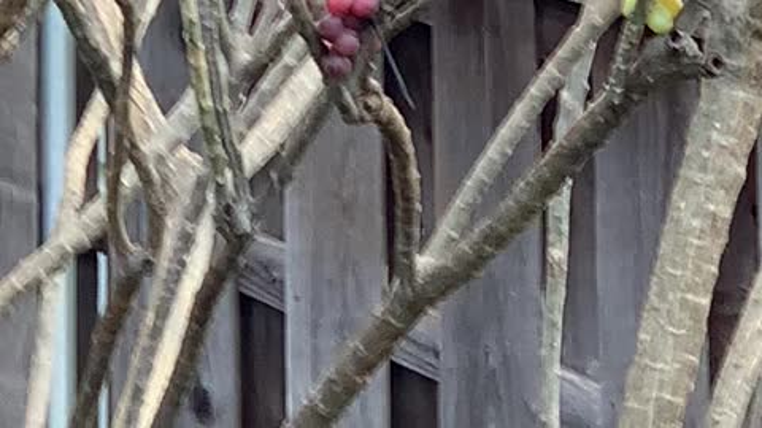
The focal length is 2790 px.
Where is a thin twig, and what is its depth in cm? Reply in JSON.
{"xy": [399, 183], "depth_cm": 261.0}
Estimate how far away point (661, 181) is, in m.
3.73
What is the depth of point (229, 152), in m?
2.53
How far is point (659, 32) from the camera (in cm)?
238.7
